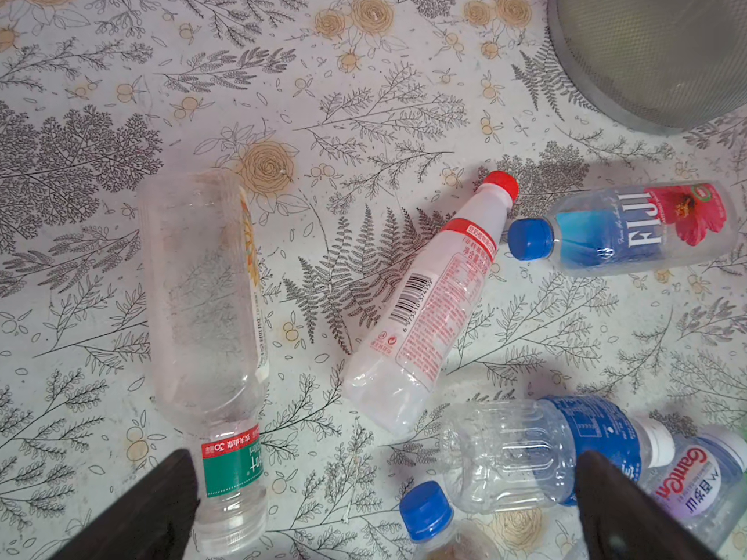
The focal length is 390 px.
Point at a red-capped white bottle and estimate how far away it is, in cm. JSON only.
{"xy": [395, 365], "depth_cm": 23.3}
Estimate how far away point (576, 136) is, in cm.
36.7
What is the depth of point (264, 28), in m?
0.34
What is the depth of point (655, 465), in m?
0.27
